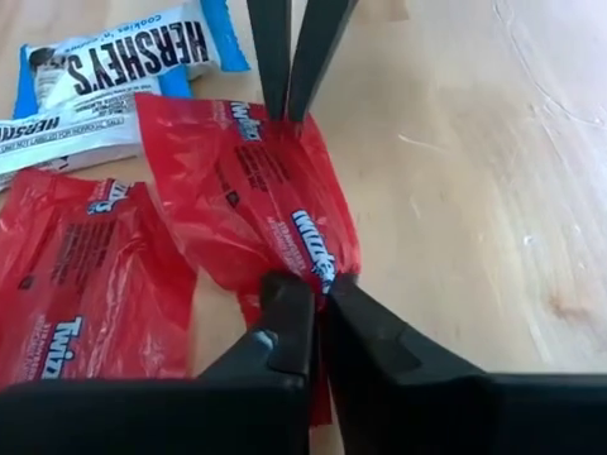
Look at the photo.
So how far away from us is the spot at x=514, y=317 in this picture? 10.7 centimeters
How far does the spot at x=348, y=300 lie from the point of view of this shot? 9.0 centimeters
Give me the range from the camera to the spot at x=440, y=267. 11.4 centimeters
How much distance separates the camera from the spot at x=228, y=119? 12.4 centimeters
Work out how far the spot at x=304, y=209 is from the camera's viewpoint. 10.7 centimeters
What's the as-the-crow-flies distance from the spot at x=304, y=209 to the spot at x=514, y=317? 6.0 centimeters
How far away from the viewer does the spot at x=572, y=327 sit? 10.5 centimeters
